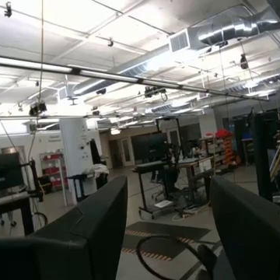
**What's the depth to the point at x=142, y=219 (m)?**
about 4.24 meters

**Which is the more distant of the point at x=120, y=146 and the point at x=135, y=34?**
the point at x=120, y=146

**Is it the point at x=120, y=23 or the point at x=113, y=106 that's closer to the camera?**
the point at x=120, y=23

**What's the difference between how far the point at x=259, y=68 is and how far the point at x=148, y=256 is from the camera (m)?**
about 2.23 meters

